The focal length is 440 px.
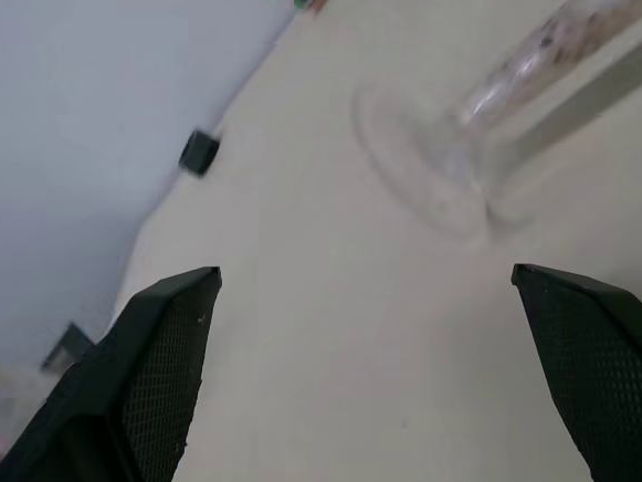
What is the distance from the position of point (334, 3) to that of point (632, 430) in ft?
1.669

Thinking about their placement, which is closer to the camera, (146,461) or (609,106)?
(146,461)

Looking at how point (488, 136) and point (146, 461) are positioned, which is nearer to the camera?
point (146, 461)

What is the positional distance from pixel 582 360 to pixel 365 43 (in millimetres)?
342

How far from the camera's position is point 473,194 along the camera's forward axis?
187 mm

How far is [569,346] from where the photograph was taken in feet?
0.260

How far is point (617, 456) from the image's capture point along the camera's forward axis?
66mm

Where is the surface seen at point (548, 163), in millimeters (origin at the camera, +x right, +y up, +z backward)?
(87, 30, -164)

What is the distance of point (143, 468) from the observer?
6.2 cm

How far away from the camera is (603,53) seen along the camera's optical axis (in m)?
0.160

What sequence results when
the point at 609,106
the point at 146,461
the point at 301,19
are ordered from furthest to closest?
the point at 301,19, the point at 609,106, the point at 146,461

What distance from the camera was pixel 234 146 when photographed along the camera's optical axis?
0.561m

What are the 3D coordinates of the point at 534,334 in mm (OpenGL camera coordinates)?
(46, -20, -93)

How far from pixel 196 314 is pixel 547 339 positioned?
7.1 cm

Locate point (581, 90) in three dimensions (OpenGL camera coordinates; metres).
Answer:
(0.099, 0.057, -0.162)

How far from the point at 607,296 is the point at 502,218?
0.331 feet

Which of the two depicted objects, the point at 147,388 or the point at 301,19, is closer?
the point at 147,388

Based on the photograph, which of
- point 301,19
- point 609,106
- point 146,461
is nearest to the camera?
point 146,461

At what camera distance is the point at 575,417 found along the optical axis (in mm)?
77

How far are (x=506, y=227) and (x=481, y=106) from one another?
6.1 centimetres

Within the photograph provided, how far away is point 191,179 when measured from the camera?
684 millimetres

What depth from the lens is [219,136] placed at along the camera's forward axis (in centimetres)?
65.5

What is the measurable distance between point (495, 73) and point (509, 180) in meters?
0.051
